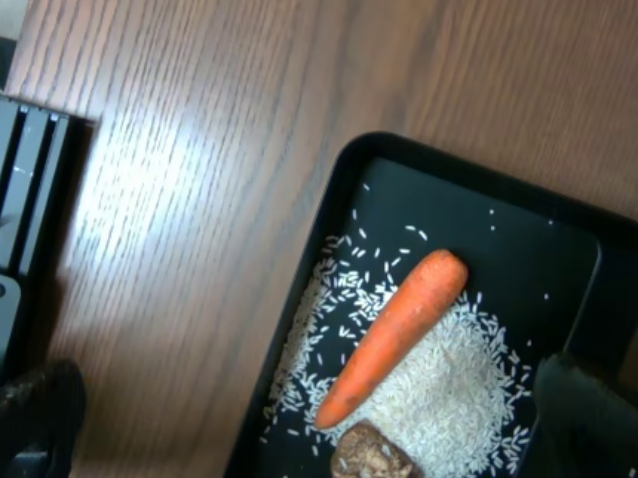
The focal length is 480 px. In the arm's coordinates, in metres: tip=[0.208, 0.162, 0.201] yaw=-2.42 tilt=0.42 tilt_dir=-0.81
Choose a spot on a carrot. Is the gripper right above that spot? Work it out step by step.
Carrot: pixel (423, 299)
Going straight down, the gripper lands at: (313, 256)
Error right in the picture: about 0.064 m
Error up in the picture: about -0.021 m
Picture right, in the arm's axes = (cos(yaw), sin(yaw)) = (cos(-2.42), sin(-2.42)) = (-0.751, -0.661)
Picture up, in the arm's axes = (-sin(yaw), cos(yaw)) = (0.661, -0.751)
Move = error right * picture right + error up * picture up = 0.064 * (-0.751, -0.661) + (-0.021) * (0.661, -0.751) = (-0.062, -0.027) m
Goal = tip + move = (0.208, 0.162) + (-0.062, -0.027) = (0.146, 0.135) m
Length of the move = sqrt((-0.062)^2 + (-0.027)^2) = 0.068 m
Lined up (within 0.02 m)? 0.068 >= 0.02, so no
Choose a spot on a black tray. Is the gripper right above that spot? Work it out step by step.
Black tray: pixel (563, 250)
Going straight down, the gripper lands at: (313, 256)
Error right in the picture: about 0.155 m
Error up in the picture: about 0.005 m
Picture right, in the arm's axes = (cos(yaw), sin(yaw)) = (cos(-2.42), sin(-2.42)) = (-0.751, -0.661)
Picture up, in the arm's axes = (-sin(yaw), cos(yaw)) = (0.661, -0.751)
Move = error right * picture right + error up * picture up = 0.155 * (-0.751, -0.661) + 0.005 * (0.661, -0.751) = (-0.113, -0.106) m
Goal = tip + move = (0.208, 0.162) + (-0.113, -0.106) = (0.095, 0.056) m
Length of the move = sqrt((-0.113)^2 + (-0.106)^2) = 0.155 m
Lined up (within 0.02 m)? 0.155 >= 0.02, so no
